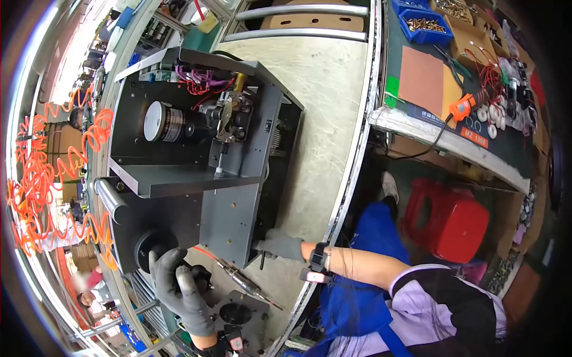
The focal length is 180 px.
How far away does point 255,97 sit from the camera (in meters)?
0.353

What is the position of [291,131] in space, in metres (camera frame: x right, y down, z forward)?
(0.023, -0.108, 0.492)

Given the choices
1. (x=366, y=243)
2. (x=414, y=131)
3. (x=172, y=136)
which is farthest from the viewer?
(x=366, y=243)

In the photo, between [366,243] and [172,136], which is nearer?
[172,136]

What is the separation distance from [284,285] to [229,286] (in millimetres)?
292

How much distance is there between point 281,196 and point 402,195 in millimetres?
928

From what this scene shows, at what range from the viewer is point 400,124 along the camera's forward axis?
38.9 cm

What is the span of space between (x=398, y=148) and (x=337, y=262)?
2.127ft

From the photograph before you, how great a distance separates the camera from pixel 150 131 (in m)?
0.216

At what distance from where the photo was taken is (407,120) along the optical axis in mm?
382

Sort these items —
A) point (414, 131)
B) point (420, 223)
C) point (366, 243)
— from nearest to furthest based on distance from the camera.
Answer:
point (414, 131) → point (366, 243) → point (420, 223)

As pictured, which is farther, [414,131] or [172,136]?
[414,131]

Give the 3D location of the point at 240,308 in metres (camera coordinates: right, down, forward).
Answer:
(-0.160, 0.517, 0.533)

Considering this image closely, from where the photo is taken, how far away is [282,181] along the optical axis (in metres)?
0.510

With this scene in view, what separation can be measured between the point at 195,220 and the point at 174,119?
0.271 m

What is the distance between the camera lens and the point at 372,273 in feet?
0.964

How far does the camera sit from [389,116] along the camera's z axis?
394 mm

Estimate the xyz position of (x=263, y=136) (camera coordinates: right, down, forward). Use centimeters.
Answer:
(-3.8, -6.8, 35.4)

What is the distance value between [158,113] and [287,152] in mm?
354

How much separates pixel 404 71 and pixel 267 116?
399 millimetres

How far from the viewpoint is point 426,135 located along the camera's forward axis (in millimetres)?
363

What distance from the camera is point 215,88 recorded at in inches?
13.69
